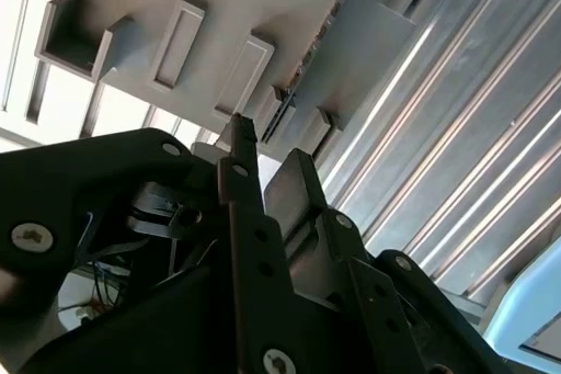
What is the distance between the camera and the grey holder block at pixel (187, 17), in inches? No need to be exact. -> 10 in.
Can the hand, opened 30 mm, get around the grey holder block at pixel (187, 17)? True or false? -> True.
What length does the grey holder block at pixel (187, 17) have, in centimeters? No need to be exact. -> 6 cm.
